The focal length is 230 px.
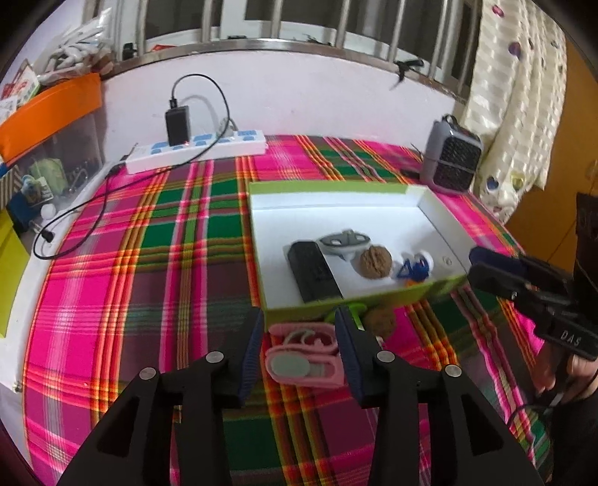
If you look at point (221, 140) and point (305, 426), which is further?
point (221, 140)

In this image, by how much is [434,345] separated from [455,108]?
0.692 metres

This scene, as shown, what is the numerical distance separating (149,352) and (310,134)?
0.505 meters

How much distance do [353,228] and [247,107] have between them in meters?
0.354

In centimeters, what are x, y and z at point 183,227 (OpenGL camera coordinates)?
(-12.4, 2.9, -22.5)

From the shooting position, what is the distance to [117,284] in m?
0.166

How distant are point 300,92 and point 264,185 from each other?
318mm

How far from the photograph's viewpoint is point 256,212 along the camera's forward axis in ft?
0.815

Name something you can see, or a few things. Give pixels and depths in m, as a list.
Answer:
- pink case (305, 360): 0.127 m

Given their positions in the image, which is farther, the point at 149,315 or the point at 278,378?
the point at 149,315

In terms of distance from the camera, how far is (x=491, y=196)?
1.799ft

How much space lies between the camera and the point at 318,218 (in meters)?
0.253

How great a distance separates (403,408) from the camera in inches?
1.95

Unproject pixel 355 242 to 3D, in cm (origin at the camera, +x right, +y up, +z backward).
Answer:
(5.2, 1.0, -20.3)

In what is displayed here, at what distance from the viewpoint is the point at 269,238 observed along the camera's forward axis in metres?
0.223

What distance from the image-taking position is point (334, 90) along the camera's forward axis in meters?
0.407

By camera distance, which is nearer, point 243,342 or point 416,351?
point 243,342

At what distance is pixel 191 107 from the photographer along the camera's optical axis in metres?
0.361
